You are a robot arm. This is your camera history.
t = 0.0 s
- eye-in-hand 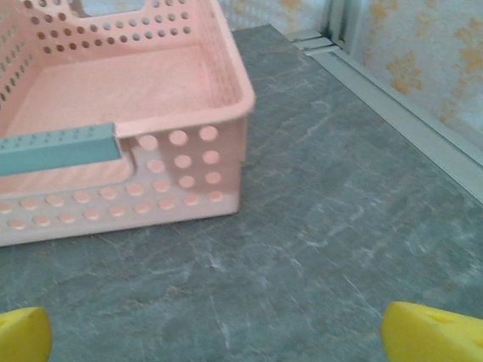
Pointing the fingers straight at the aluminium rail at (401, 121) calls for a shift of 17 cm to the right and 0 cm up.
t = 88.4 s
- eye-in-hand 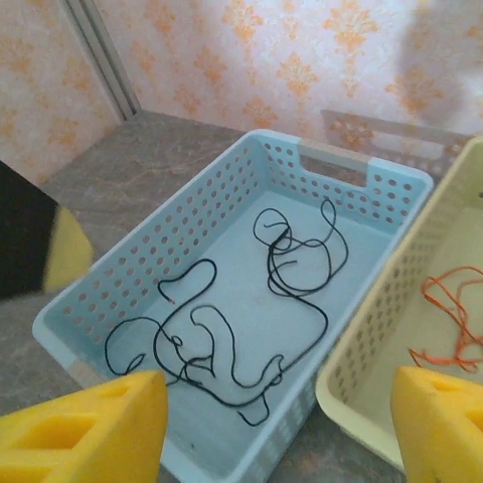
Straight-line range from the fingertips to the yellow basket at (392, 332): 26 cm.
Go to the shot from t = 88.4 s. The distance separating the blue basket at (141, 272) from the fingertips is 31 cm.
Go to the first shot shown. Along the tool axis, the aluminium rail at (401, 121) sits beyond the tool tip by 23 cm.
